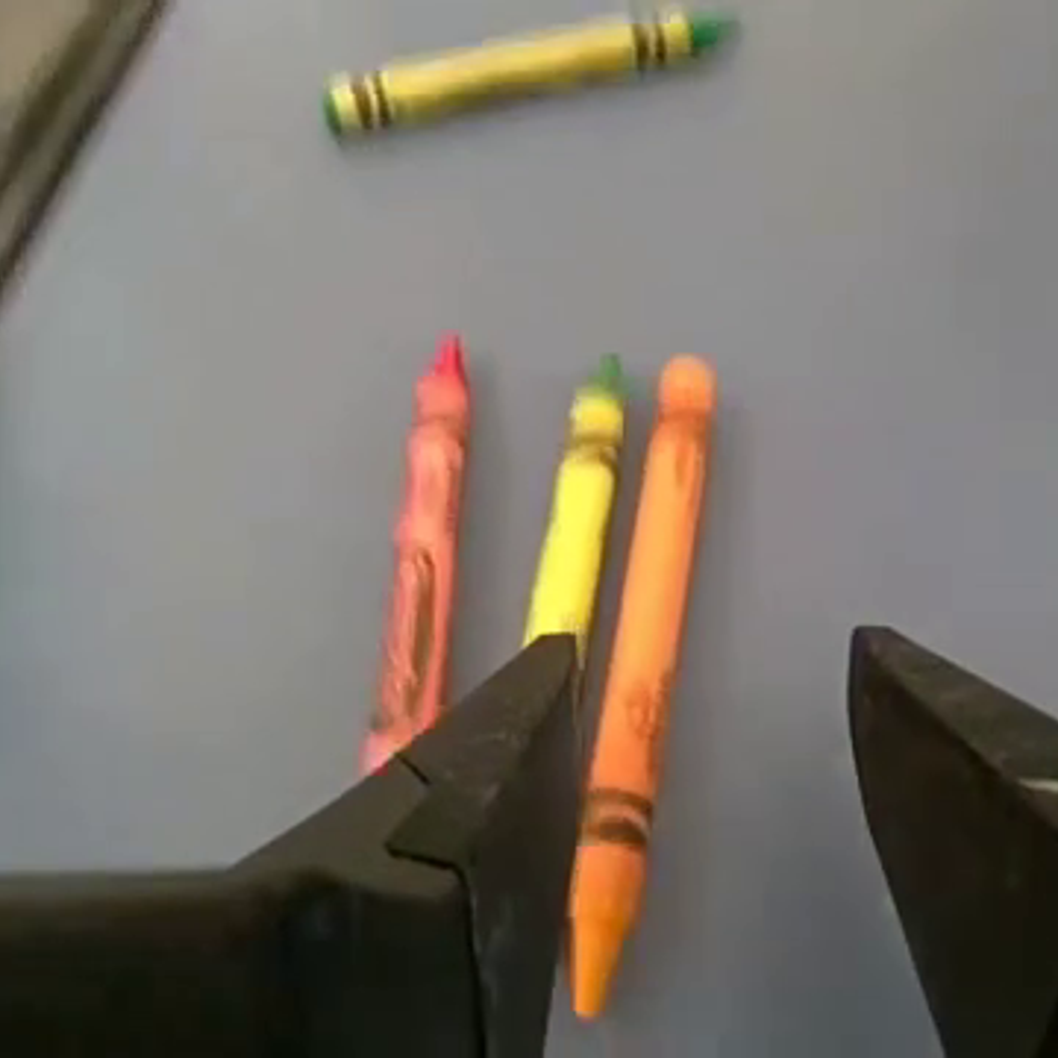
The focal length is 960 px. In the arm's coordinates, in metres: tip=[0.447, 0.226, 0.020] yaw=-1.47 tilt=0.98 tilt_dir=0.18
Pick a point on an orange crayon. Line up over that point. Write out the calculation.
Orange crayon: pixel (645, 645)
Where the gripper would land: (722, 750)
Offset right in the picture ≈ -0.009 m
Offset up in the picture ≈ 0.011 m
Picture right, in the arm's axes = (cos(yaw), sin(yaw)) = (cos(-1.47), sin(-1.47)) = (0.101, -0.995)
Picture up, in the arm's axes = (-sin(yaw), cos(yaw)) = (0.995, 0.101)
Move = offset right × picture right + offset up × picture up = -0.009 × (0.101, -0.995) + 0.011 × (0.995, 0.101) = (0.010, 0.010) m
New position = tip + move = (0.447, 0.226) + (0.010, 0.010) = (0.457, 0.236) m
Distance to move = √(0.010² + 0.010²) = 0.014 m
Lined up before the move (within 0.02 m)? 0.014 < 0.02, so yes
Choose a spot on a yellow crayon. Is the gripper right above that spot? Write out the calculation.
Yellow crayon: pixel (568, 509)
Where the gripper would land: (722, 750)
Offset right in the picture ≈ -0.020 m
Offset up in the picture ≈ 0.033 m
Picture right, in the arm's axes = (cos(yaw), sin(yaw)) = (cos(-1.47), sin(-1.47)) = (0.101, -0.995)
Picture up, in the arm's axes = (-sin(yaw), cos(yaw)) = (0.995, 0.101)
Move = offset right × picture right + offset up × picture up = -0.020 × (0.101, -0.995) + 0.033 × (0.995, 0.101) = (0.031, 0.023) m
New position = tip + move = (0.447, 0.226) + (0.031, 0.023) = (0.478, 0.249) m
Distance to move = √(0.031² + 0.023²) = 0.039 m
Lined up (within 0.02 m)? 0.039 ≥ 0.02, so no
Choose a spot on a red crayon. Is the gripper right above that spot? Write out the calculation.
Red crayon: pixel (415, 548)
Where the gripper would land: (722, 750)
Offset right in the picture ≈ -0.041 m
Offset up in the picture ≈ 0.028 m
Picture right, in the arm's axes = (cos(yaw), sin(yaw)) = (cos(-1.47), sin(-1.47)) = (0.101, -0.995)
Picture up, in the arm's axes = (-sin(yaw), cos(yaw)) = (0.995, 0.101)
Move = offset right × picture right + offset up × picture up = -0.041 × (0.101, -0.995) + 0.028 × (0.995, 0.101) = (0.024, 0.044) m
New position = tip + move = (0.447, 0.226) + (0.024, 0.044) = (0.471, 0.270) m
Distance to move = √(0.024² + 0.044²) = 0.050 m
Lined up (within 0.02 m)? 0.050 ≥ 0.02, so no
